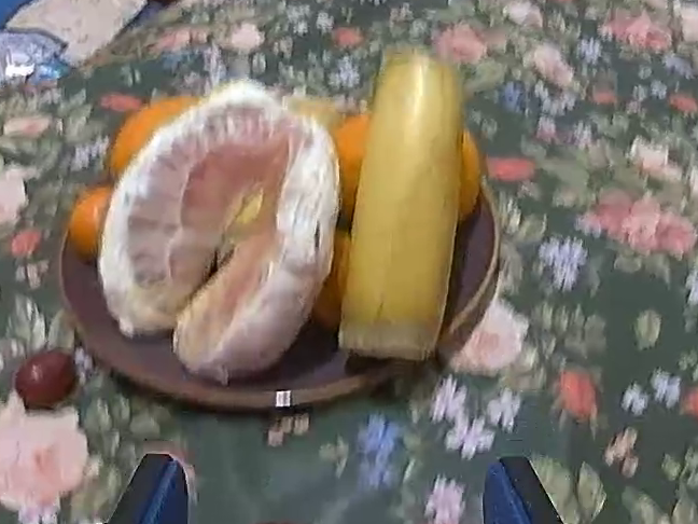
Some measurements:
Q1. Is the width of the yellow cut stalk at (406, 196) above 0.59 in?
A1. yes

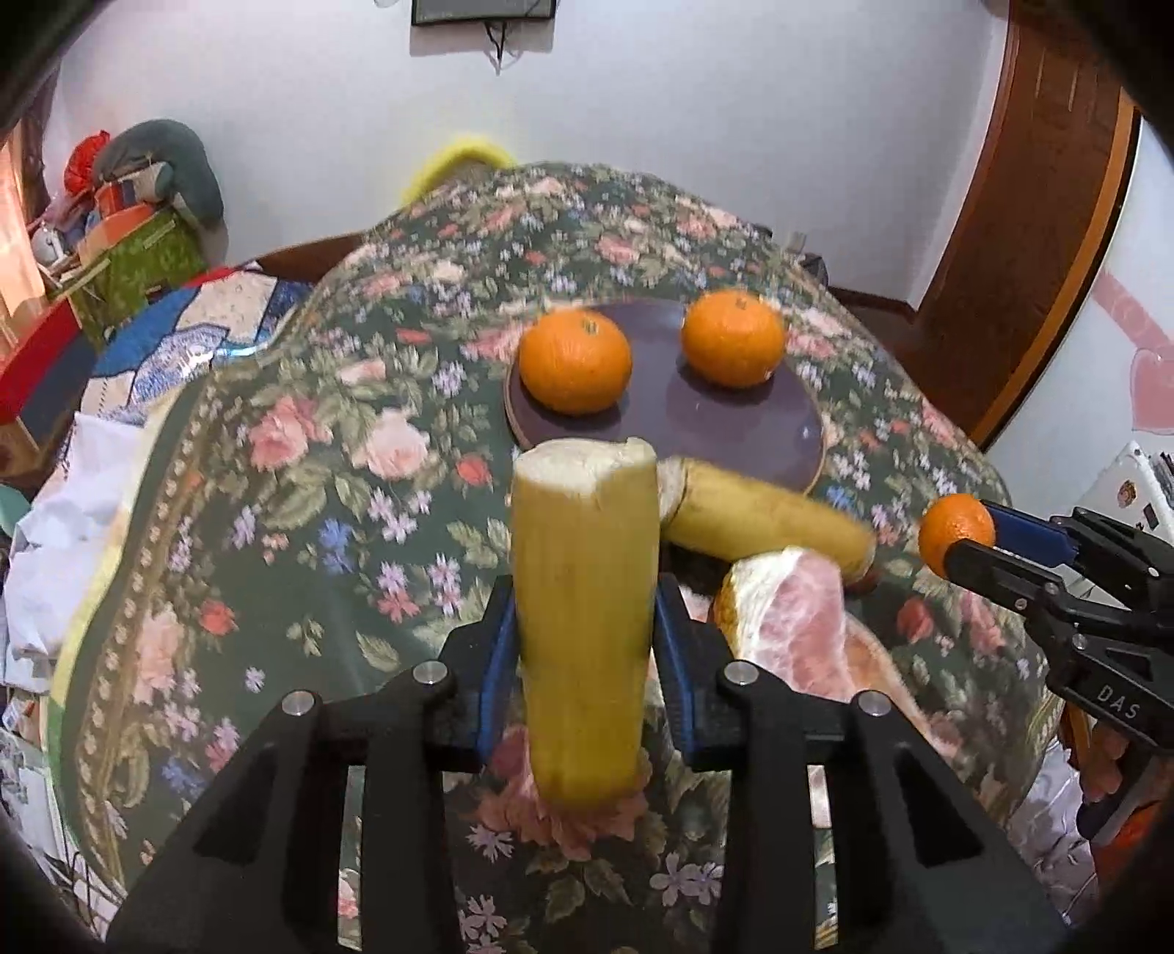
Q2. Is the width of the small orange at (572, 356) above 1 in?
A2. yes

